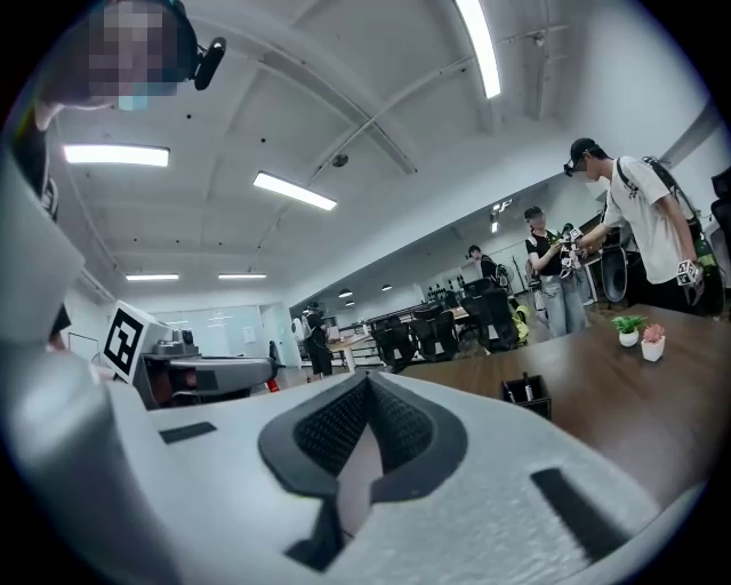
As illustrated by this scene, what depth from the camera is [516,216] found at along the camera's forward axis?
4012 millimetres

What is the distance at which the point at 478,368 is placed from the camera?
24.14 inches

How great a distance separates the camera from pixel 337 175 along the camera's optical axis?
9.145 feet

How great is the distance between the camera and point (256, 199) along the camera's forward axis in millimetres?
2760

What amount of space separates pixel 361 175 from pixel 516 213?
186.16 inches

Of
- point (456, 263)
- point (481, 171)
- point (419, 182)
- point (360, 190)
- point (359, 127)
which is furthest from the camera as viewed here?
point (456, 263)

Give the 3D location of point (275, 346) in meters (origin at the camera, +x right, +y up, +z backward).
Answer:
(-3.363, -2.218, -5.644)

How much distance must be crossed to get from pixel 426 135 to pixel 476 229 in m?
3.640

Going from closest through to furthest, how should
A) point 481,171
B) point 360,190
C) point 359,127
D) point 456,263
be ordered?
point 359,127 → point 481,171 → point 360,190 → point 456,263

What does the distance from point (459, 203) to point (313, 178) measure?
7.527ft

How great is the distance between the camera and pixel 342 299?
218.89 inches

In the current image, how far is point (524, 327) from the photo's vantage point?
141.7cm

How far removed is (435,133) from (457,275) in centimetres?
325.2

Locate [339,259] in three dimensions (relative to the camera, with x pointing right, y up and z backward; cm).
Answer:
(-69.3, 63.7, -414.0)

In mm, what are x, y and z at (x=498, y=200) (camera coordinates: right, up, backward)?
(2008, 1317, -2119)

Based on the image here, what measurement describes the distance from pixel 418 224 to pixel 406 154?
124.2cm

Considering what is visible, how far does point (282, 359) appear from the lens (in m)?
5.743

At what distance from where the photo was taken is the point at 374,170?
2.872m

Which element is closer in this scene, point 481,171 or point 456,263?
point 481,171

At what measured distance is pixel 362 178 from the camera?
3.019m

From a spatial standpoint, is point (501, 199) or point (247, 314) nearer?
point (501, 199)

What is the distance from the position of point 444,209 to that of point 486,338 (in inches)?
84.08
